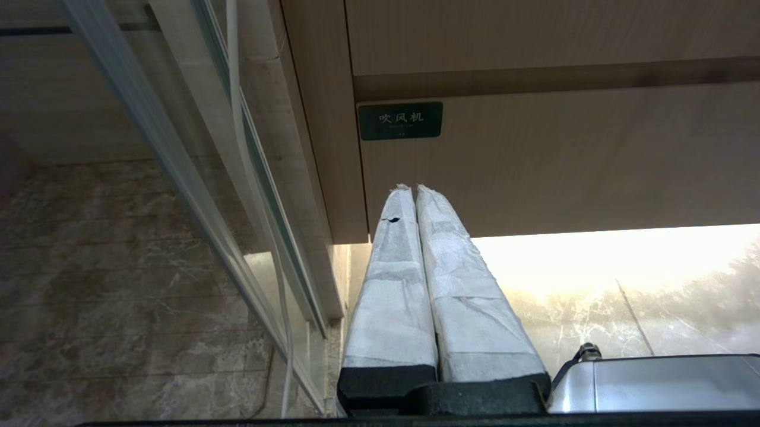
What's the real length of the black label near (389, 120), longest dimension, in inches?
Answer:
about 3.9 in
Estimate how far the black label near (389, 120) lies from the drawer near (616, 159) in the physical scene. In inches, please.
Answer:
about 13.0 in
